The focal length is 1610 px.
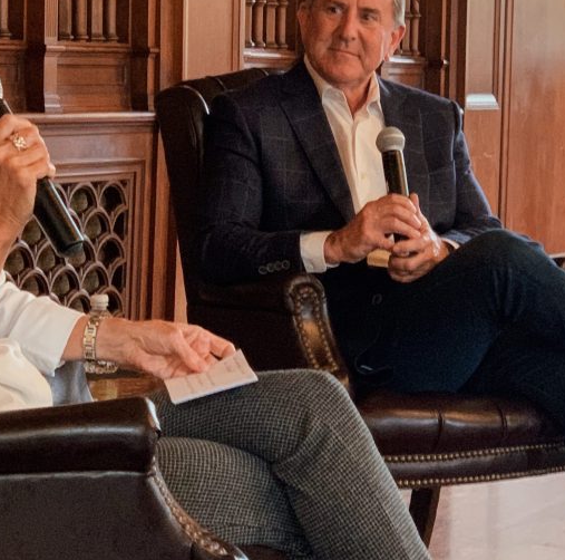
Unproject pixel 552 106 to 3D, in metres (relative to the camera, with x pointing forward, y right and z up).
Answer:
(5.87, 0.98, 0.63)

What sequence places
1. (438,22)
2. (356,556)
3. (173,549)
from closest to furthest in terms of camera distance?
(173,549), (356,556), (438,22)

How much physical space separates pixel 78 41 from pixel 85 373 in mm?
1761

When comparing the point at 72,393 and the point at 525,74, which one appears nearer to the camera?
the point at 72,393

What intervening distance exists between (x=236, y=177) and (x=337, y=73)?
0.31 m

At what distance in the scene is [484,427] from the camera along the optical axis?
286 centimetres

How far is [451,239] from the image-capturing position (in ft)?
10.8

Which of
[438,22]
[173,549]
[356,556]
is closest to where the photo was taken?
[173,549]

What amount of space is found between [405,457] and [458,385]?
233mm

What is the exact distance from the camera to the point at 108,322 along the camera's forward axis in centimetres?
228

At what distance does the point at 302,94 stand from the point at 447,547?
3.62 feet

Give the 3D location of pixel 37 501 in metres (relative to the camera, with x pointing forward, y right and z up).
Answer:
(1.74, -0.27, -0.24)

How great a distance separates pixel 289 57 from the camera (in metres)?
4.76

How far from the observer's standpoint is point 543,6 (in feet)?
18.9

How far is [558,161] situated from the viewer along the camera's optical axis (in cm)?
594

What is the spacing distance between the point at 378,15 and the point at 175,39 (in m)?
0.98

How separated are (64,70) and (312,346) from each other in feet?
4.30

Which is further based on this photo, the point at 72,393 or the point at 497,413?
the point at 497,413

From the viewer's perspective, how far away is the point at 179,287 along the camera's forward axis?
423 centimetres

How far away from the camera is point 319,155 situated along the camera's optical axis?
10.6 feet

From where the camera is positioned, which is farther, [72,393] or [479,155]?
[479,155]

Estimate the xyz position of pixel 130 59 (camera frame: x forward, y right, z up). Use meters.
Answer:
(4.12, -0.39, 0.57)

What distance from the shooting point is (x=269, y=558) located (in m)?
1.99
